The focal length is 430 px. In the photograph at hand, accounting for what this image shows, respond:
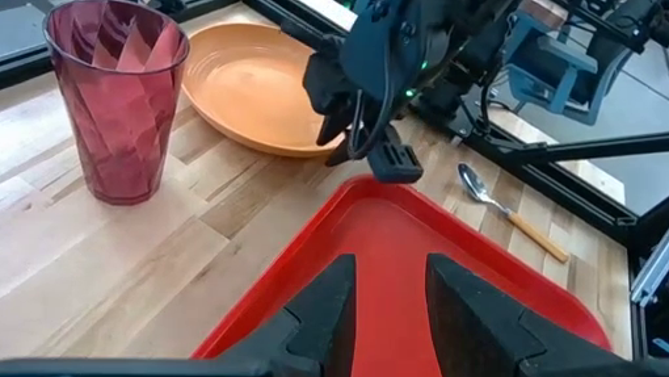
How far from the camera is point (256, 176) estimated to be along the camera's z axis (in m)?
0.476

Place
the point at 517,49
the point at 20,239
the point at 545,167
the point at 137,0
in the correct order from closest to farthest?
the point at 20,239, the point at 137,0, the point at 545,167, the point at 517,49

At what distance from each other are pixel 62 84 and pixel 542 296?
516mm

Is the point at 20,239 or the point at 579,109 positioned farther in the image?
the point at 579,109

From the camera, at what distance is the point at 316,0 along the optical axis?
787 mm

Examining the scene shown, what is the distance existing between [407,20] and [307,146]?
0.859 ft

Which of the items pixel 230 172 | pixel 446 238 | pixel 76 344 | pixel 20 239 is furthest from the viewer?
pixel 446 238

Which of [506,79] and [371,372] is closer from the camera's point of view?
[371,372]

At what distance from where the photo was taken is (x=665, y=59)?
4.946 metres

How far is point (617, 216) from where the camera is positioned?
0.643m

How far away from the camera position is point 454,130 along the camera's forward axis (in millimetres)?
644

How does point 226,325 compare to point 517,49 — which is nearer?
point 226,325

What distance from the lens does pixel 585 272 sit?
558 millimetres

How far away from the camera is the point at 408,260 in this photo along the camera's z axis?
1.536ft

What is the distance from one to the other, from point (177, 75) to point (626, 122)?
3.778 m

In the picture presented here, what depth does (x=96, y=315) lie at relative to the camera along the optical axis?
331mm

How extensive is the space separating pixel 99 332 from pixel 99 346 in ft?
0.034

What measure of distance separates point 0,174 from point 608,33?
1.798 meters

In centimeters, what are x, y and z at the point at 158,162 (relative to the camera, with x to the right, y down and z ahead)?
(-15.5, -2.3, 38.5)

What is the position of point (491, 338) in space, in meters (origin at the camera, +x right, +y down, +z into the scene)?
(0.025, 0.024, 0.065)

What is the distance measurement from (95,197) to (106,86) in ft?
0.460

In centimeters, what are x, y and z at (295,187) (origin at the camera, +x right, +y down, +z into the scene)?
(-4.3, -0.1, 48.5)

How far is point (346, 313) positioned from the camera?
81mm
